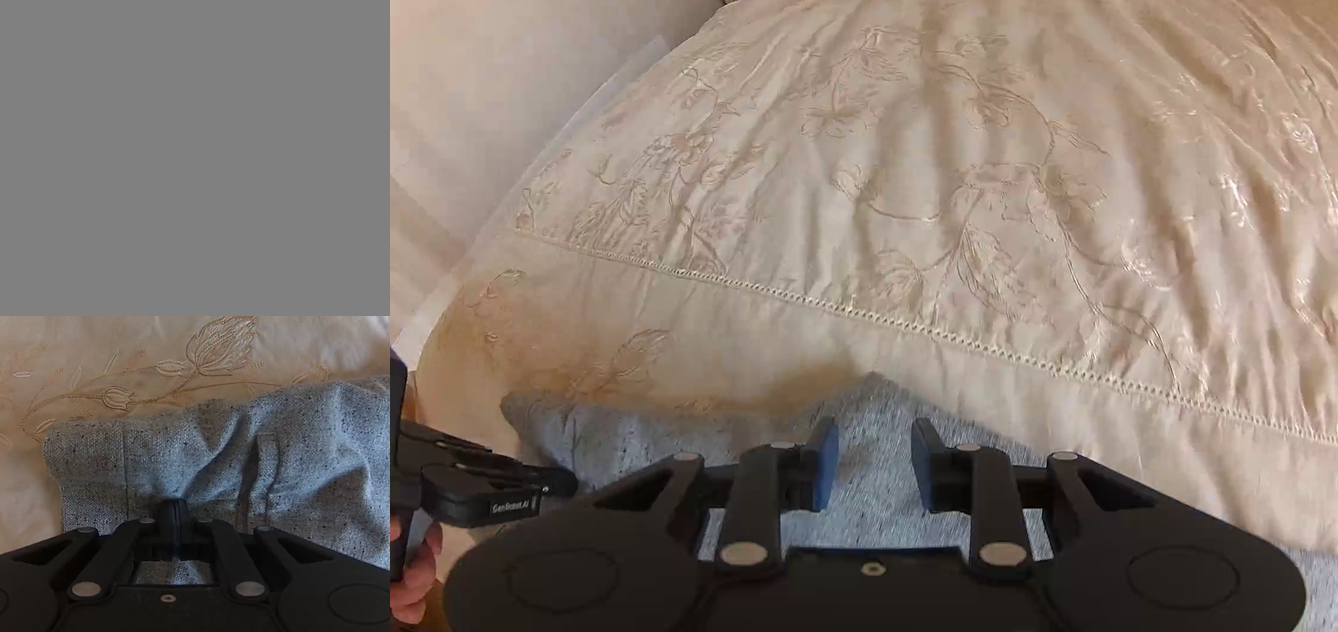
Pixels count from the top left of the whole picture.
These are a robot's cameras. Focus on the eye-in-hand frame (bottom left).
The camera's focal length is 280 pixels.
<question>Q: distance between the surface at (45, 408) and the gray pants at (297, 469) in cm?</question>
<answer>15.6</answer>
<question>What is the depth value of the gray pants at (297, 469) in cm?</question>
<answer>13.4</answer>
<question>How far is the surface at (354, 439) from where the picture was taken in cm?</question>
<answer>14.2</answer>
<question>Does the surface at (45, 408) lie beyond 8 centimeters of the camera?</question>
<answer>yes</answer>
<question>Distance from the surface at (354, 439) to the surface at (214, 388) in cm?</question>
<answer>9.1</answer>
<question>Tell me which of the surface at (90, 522) and the surface at (243, 380) is more distant from the lens.</question>
<answer>surface at (243, 380)</answer>
